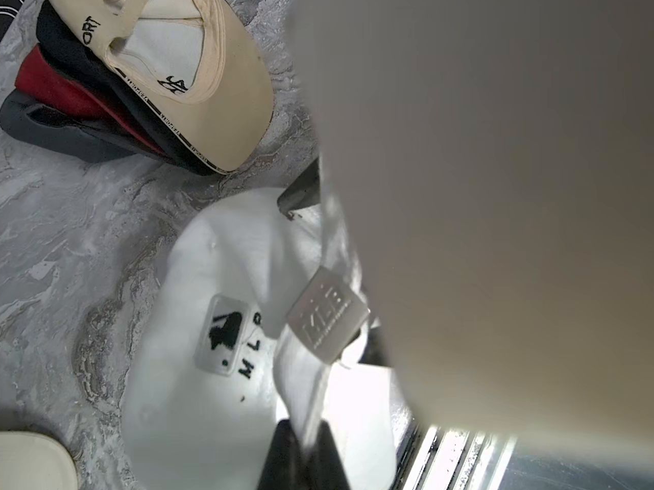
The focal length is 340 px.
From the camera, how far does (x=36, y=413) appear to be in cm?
39.1

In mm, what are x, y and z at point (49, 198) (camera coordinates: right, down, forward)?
(-356, -56, 417)

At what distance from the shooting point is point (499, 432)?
0.278 ft

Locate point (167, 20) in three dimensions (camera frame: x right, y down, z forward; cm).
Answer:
(-16.5, -21.6, 34.3)

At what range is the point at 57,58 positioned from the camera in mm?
303

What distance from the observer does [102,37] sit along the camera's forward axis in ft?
0.940

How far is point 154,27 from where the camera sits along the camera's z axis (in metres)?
0.338

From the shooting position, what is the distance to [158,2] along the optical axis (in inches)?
13.46

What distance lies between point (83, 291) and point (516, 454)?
0.529 metres

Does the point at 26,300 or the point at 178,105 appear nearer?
the point at 178,105

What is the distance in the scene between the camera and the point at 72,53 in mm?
289

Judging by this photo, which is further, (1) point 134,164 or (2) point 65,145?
(1) point 134,164

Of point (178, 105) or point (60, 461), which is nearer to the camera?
point (178, 105)

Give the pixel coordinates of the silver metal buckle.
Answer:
(327, 316)

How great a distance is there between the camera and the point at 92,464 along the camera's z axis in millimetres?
383

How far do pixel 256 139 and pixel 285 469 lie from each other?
1.258ft

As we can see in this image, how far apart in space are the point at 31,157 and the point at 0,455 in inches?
13.16

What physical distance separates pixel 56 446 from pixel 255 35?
0.522 metres
